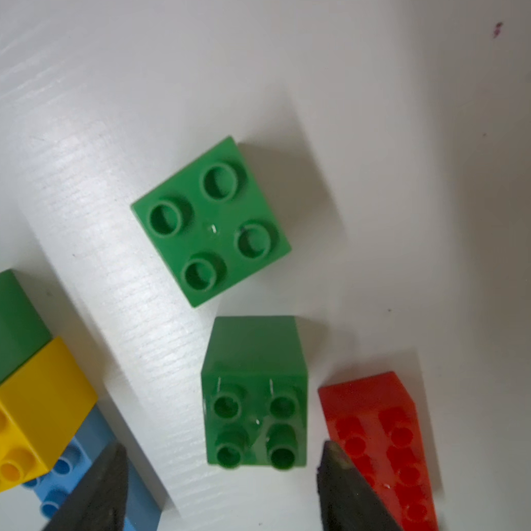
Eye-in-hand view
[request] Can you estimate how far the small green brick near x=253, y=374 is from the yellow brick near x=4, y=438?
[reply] 8.6 cm
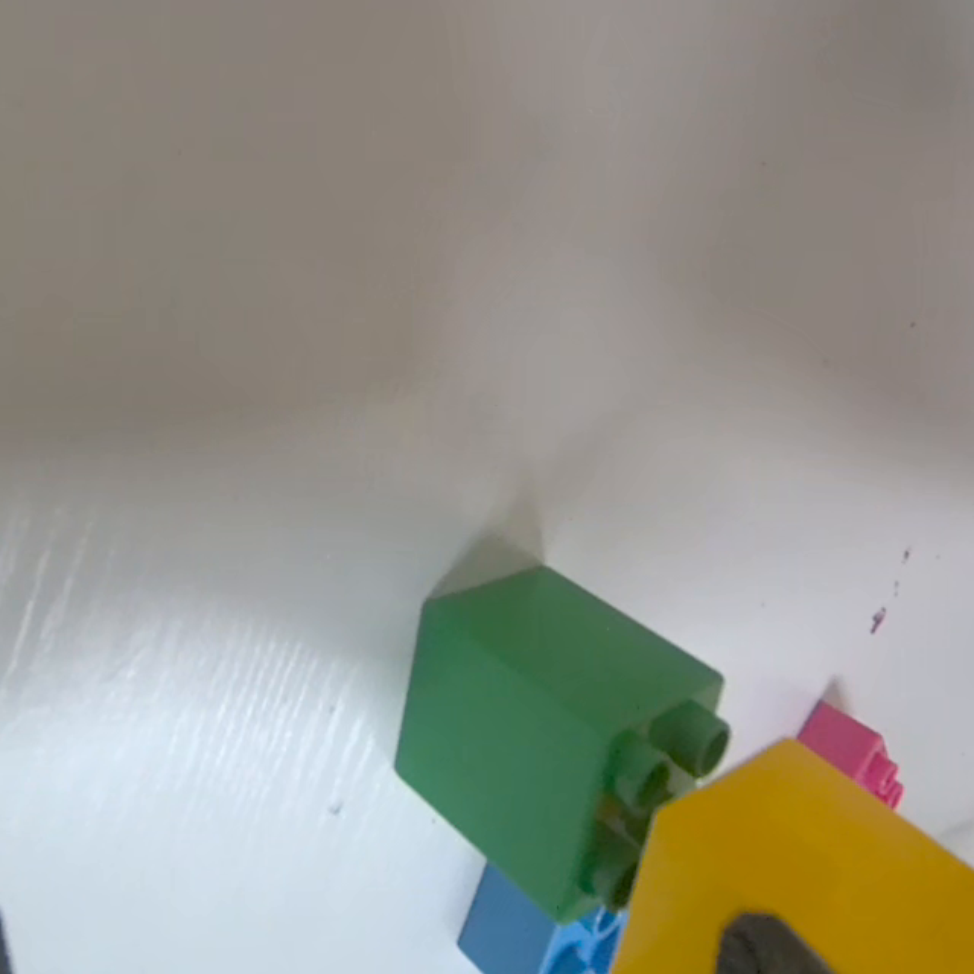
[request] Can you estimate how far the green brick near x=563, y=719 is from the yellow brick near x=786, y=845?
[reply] 3.2 cm
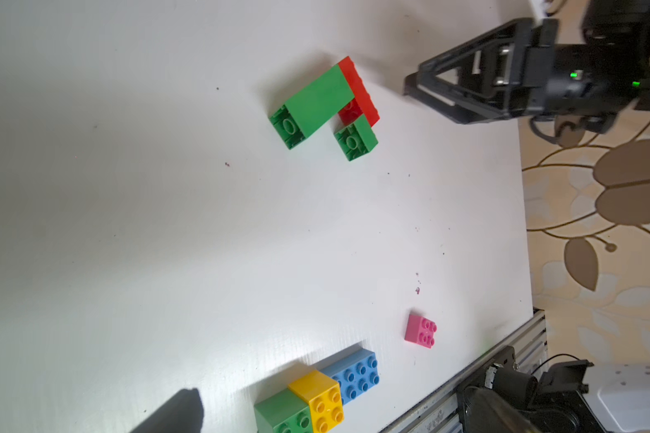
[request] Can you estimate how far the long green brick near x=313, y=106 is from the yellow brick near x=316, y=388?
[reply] 22.5 cm
